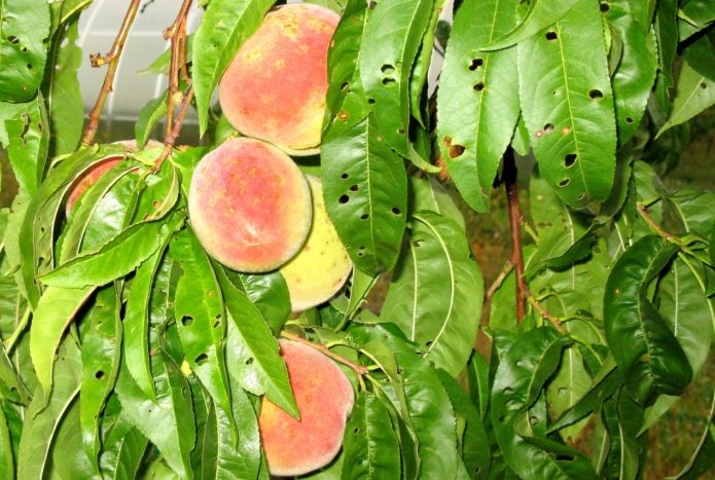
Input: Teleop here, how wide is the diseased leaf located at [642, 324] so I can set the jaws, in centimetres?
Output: 3.1
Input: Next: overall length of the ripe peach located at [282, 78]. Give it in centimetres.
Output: 6.5
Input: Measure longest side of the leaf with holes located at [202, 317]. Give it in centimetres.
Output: 9.4
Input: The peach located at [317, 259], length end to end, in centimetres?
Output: 6.3
